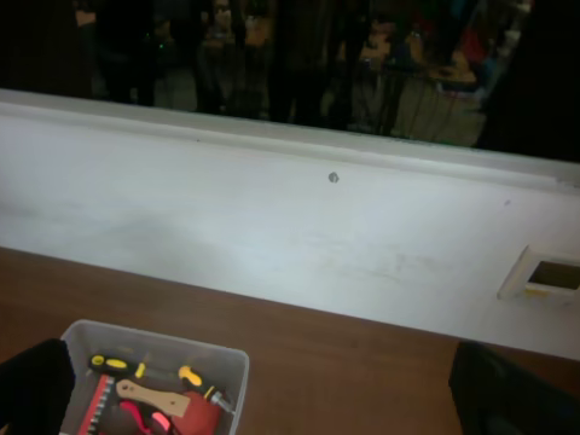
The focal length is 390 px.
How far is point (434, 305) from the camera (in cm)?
78.3
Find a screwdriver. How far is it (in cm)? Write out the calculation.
Position in the image: (190, 376)
Edge pixels: (179, 369), (234, 413)
Apparent span = √((234 − 179)² + (413 − 369)²) = 70 px
True span ≈ 11.9 cm
Depth = focal length × true span ÷ apparent span = 390 × 11.9 ÷ 70 = 66.3 cm
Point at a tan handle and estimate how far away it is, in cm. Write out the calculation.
Position in the image: (169, 402)
Edge pixels: (117, 388), (186, 408)
Apparent span = √((186 − 117)² + (408 − 388)²) = 72 px
True span ≈ 12.5 cm
Depth = focal length × true span ÷ apparent span = 390 × 12.5 ÷ 72 = 67.7 cm
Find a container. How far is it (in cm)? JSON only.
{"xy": [166, 352], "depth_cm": 66.8}
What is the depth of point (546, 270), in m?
0.684
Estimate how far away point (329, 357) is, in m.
0.761
